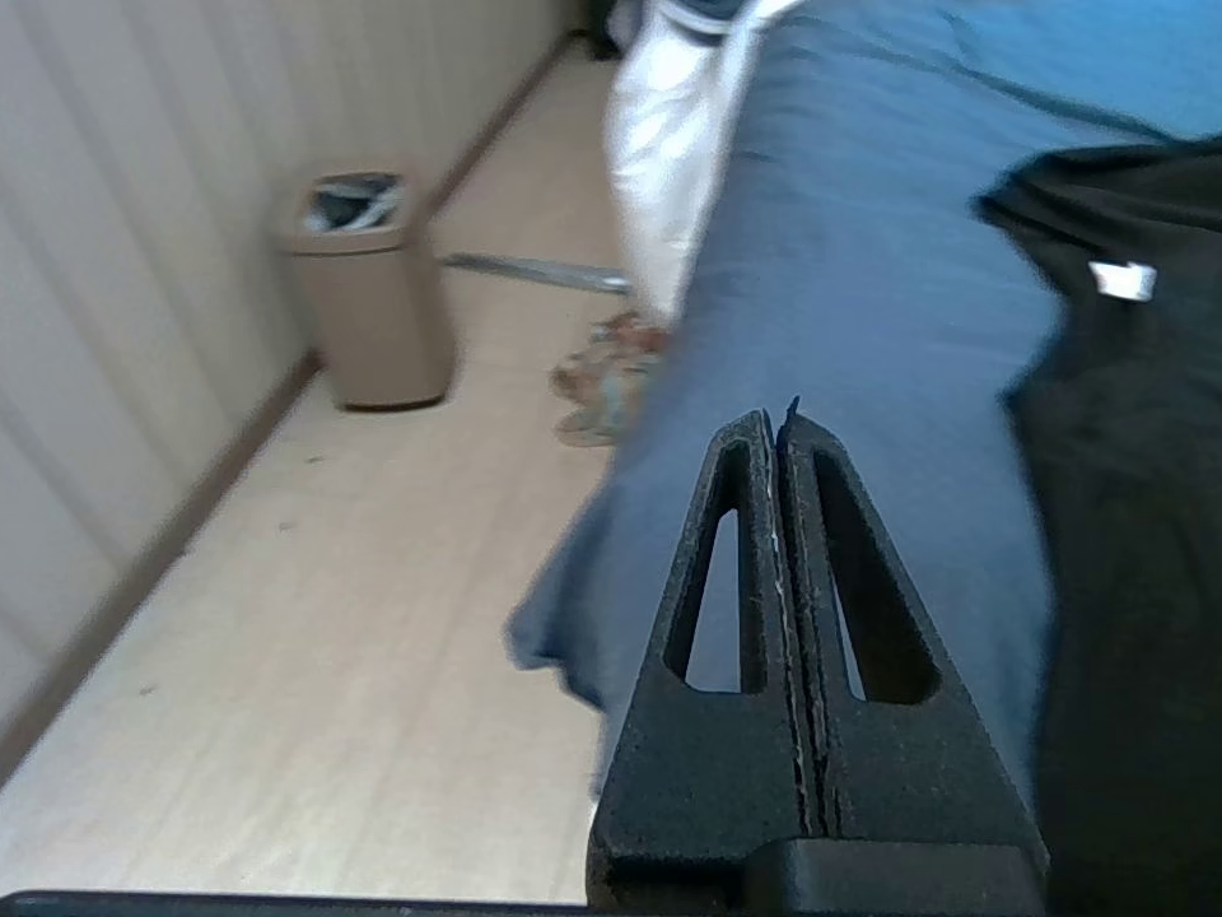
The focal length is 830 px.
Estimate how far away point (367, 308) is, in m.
1.237
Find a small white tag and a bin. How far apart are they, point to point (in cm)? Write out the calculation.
Small white tag: pixel (1125, 282), depth ≈ 46.0 cm
Bin: pixel (362, 269), depth ≈ 119.0 cm
Gap across the image ≈ 74.8 cm
Depth gap = 119.0 - 46.0 = 73.0 cm
Straight-line distance = √(gap across the image² + depth gap²) = √(74.8² + 73.0²) = 104.5 cm
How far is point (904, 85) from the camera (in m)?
0.690
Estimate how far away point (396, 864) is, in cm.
92.7
